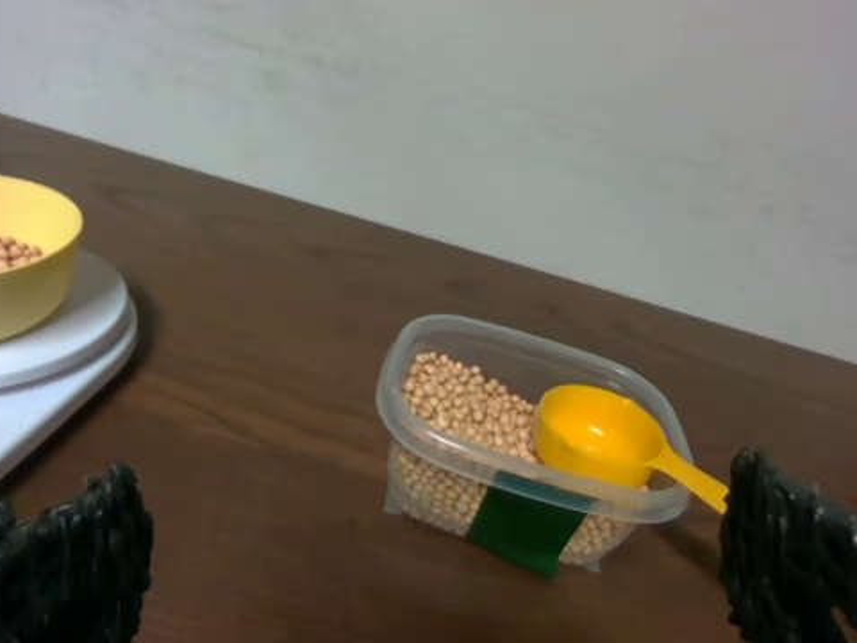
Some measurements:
forward distance from the gripper tips along the approach axis to the bright yellow measuring spoon at (599, 436) (mm): 174
the bright yellow measuring spoon at (599, 436) offset from gripper (L/R) (mm; positive means right): 88
